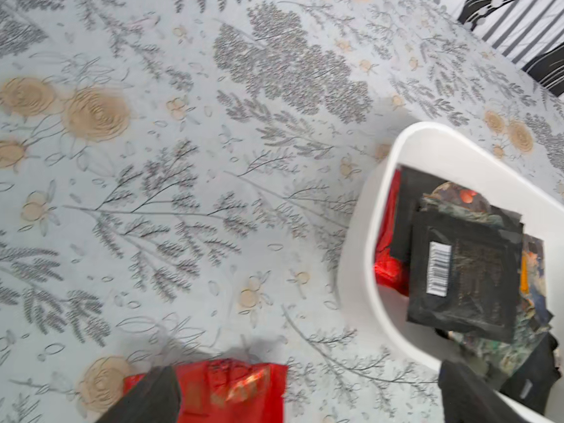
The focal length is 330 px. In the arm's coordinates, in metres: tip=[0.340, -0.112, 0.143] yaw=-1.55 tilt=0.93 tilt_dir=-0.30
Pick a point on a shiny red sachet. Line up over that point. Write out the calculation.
Shiny red sachet: at (228, 420)
Going straight down, the gripper lands at: (220, 357)
Gap right in the image ≈ 0.004 m
Gap up in the image ≈ -0.028 m
Image right, in the arm's axes = (cos(yaw), sin(yaw)) = (cos(-1.55), sin(-1.55)) = (0.021, -1.000)
Image up, in the arm's axes = (-sin(yaw), cos(yaw)) = (1.000, 0.021)
Move = gap right × image right + gap up × image up = 0.004 × (0.021, -1.000) + (-0.028) × (1.000, 0.021) = (-0.028, -0.005) m
Target = tip + move = (0.340, -0.112) + (-0.028, -0.005) = (0.312, -0.117) m
Length of the move = √((-0.028)² + (-0.005)²) = 0.028 m
Lined up to begin with (within 0.02 m)? 0.028 ≥ 0.02, so no
